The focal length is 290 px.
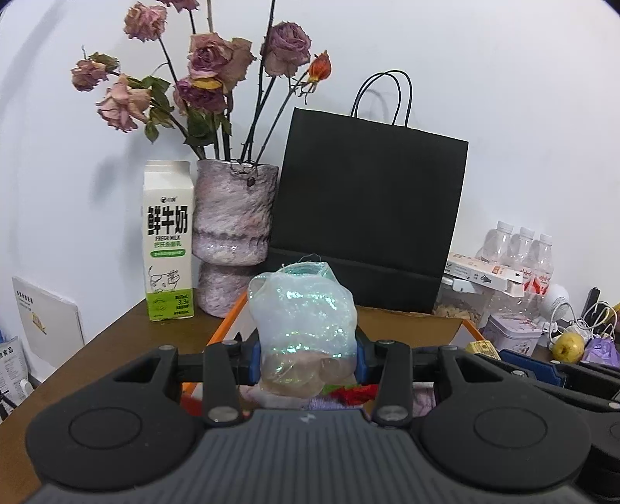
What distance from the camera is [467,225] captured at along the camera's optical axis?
482 mm

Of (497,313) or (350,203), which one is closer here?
(350,203)

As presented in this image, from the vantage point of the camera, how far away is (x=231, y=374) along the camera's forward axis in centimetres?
7.9

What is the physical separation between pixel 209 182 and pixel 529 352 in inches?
23.86

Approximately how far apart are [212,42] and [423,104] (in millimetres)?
365

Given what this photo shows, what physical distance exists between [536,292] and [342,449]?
0.604 meters

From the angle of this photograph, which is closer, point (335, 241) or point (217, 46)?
point (217, 46)

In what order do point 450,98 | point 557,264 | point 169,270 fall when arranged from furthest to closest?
point 557,264
point 450,98
point 169,270

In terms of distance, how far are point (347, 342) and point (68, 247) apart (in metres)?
0.784

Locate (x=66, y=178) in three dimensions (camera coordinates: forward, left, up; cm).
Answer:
(51.4, 60.8, 20.0)

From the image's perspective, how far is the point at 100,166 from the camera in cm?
50.2

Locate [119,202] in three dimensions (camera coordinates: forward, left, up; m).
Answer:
(0.521, 0.410, 0.122)

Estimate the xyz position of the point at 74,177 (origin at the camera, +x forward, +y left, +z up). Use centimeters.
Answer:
(51.2, 57.2, 19.8)

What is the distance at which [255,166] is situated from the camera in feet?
1.211

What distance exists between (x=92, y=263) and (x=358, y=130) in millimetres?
661

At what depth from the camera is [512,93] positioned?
1.299 ft

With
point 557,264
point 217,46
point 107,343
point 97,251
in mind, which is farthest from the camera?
point 97,251

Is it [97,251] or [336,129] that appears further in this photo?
[97,251]

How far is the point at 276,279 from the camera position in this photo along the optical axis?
0.432 feet

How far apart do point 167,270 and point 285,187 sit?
0.204 meters

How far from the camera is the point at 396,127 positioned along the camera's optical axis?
1.156 ft

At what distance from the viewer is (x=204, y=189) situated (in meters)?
0.378

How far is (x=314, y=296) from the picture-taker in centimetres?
12.5
